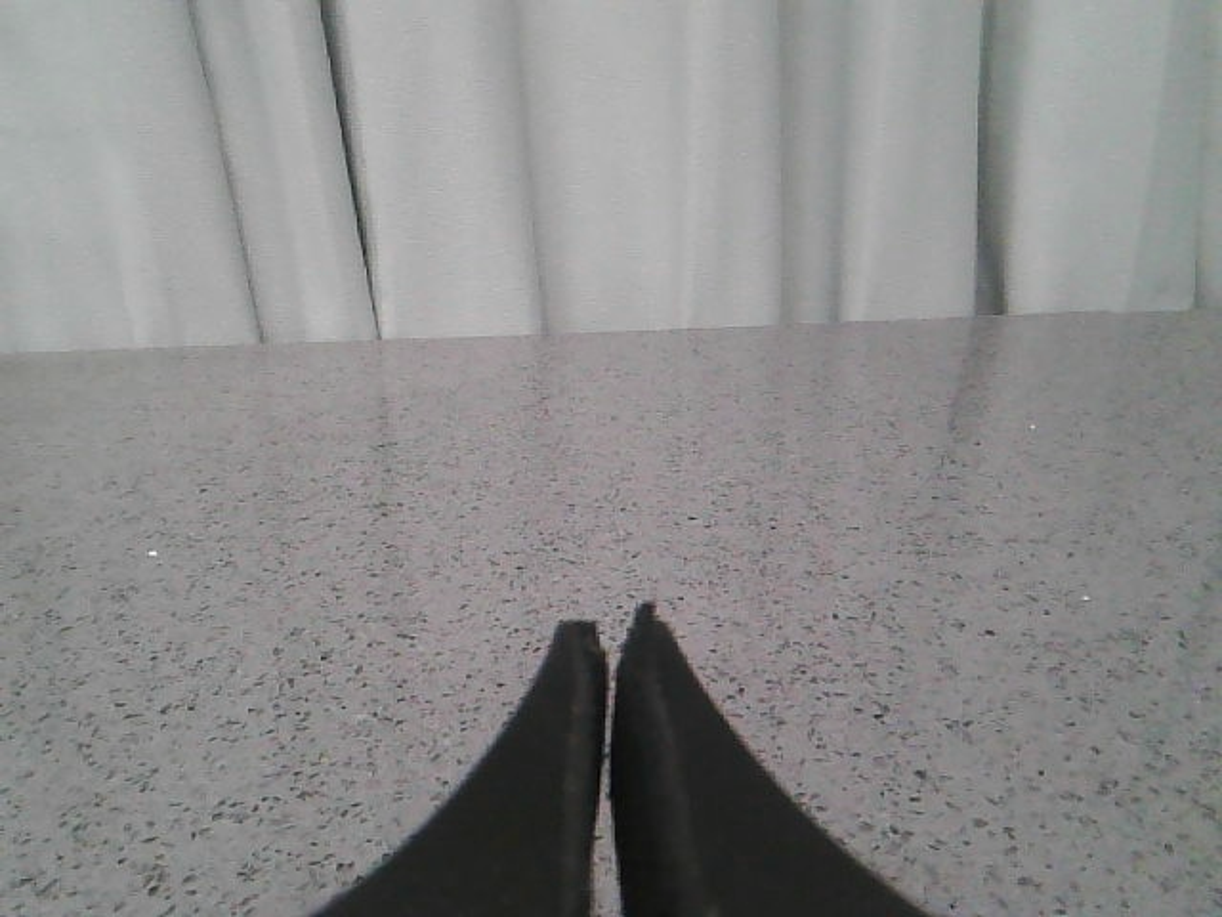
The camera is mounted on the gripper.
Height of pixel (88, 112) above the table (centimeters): 14
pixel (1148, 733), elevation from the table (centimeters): 0
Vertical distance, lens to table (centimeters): 17
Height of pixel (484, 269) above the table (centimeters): 4
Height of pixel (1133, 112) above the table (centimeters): 13
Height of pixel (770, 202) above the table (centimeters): 8
